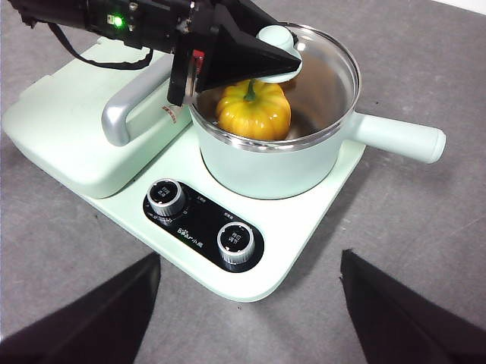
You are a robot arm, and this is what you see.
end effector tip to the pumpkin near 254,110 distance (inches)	9.6
